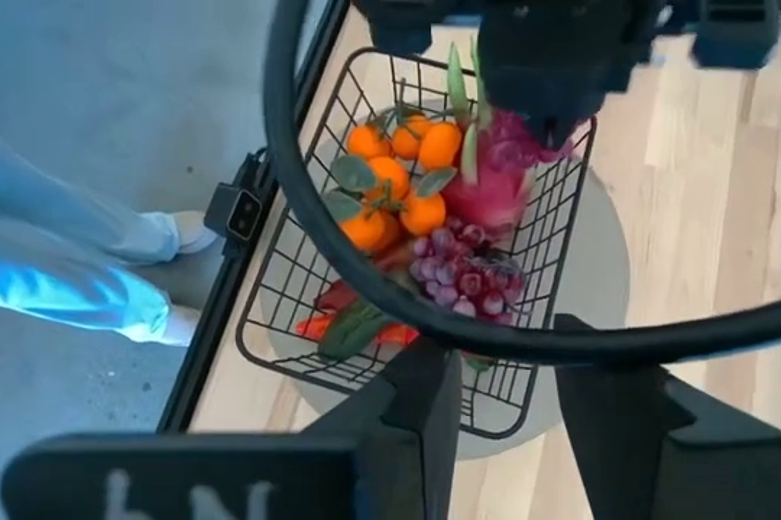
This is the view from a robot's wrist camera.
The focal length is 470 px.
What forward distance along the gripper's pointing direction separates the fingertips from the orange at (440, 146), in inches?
Around 12.0 inches to go.
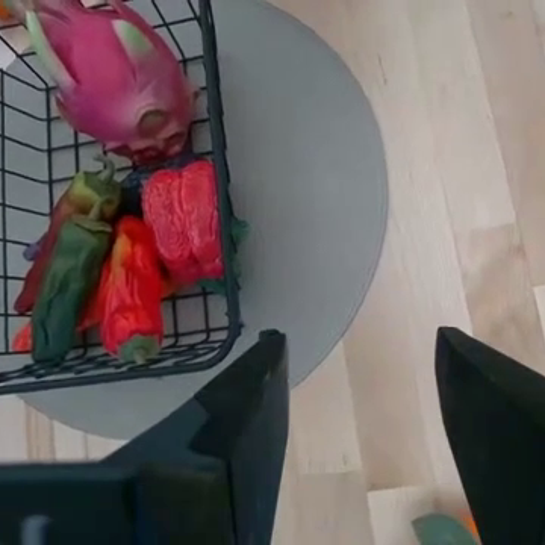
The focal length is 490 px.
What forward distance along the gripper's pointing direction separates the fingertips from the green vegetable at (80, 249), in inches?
Around 8.1 inches to go.
